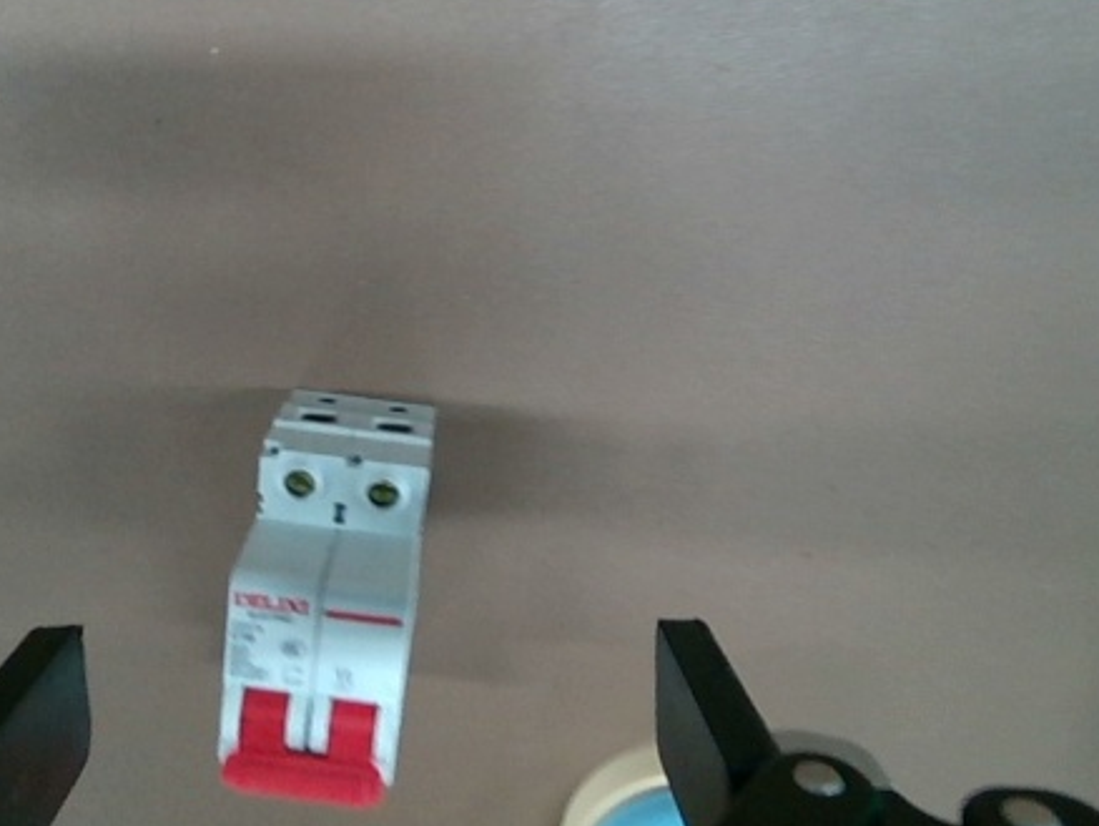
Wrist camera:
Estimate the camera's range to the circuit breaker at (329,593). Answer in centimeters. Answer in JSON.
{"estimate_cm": 19.0}
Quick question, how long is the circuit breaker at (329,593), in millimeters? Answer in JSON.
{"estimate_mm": 89}
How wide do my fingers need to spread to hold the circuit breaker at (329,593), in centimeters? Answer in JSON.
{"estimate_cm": 3.7}
